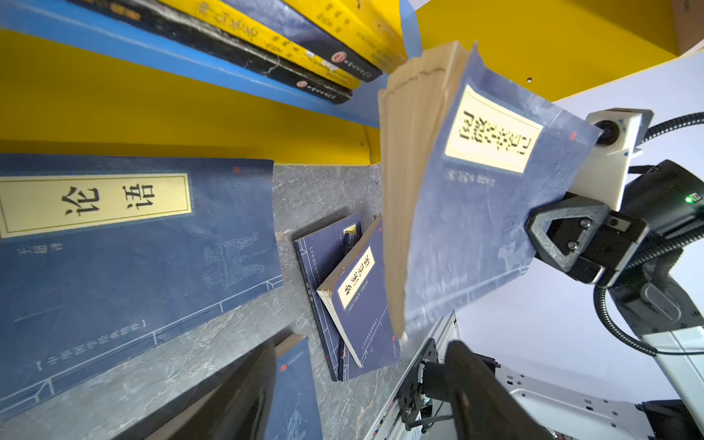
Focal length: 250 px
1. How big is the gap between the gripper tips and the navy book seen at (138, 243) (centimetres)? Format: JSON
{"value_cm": 17.8}
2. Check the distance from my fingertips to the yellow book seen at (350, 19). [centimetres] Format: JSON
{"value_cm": 13.0}
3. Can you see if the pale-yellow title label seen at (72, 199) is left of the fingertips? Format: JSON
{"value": true}
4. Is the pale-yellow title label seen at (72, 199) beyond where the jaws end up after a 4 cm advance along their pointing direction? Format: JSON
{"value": true}
